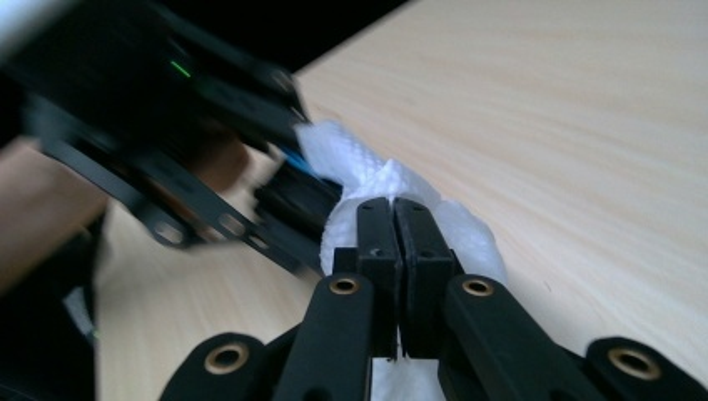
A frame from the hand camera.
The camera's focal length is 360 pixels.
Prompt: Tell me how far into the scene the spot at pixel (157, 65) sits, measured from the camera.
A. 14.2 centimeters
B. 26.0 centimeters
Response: A

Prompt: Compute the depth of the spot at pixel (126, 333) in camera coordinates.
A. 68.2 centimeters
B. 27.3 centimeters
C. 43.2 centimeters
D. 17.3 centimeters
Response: B

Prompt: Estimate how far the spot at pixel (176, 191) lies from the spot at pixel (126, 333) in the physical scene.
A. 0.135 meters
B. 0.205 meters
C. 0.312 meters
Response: B

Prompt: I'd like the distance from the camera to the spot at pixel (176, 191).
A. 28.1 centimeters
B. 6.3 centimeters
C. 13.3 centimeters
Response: C

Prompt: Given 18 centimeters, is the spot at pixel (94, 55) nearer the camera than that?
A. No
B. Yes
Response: B

